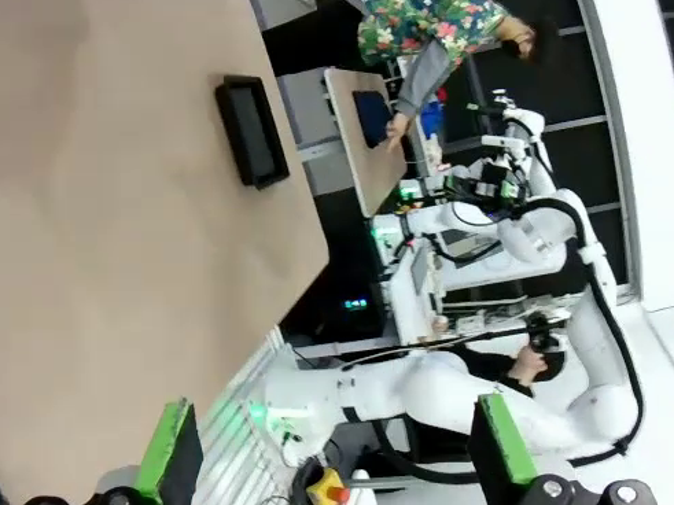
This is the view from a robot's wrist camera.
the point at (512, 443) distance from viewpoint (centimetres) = 11.8
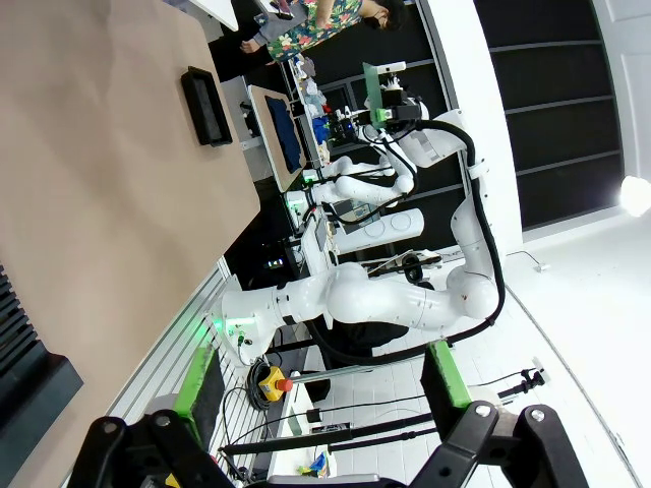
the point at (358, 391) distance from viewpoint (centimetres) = 335.7
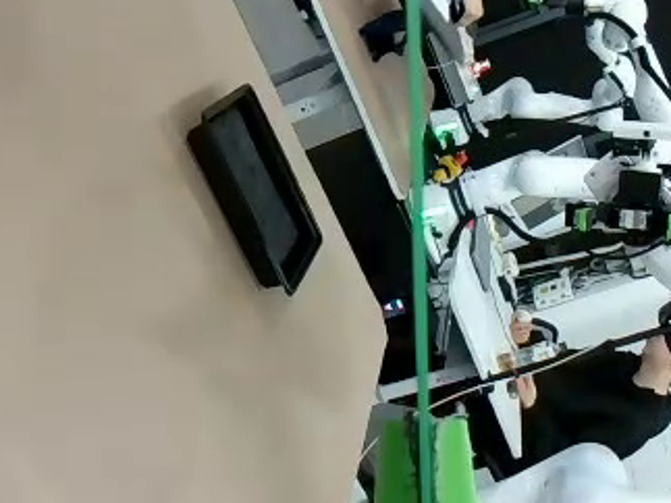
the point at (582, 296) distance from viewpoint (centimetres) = 483.0
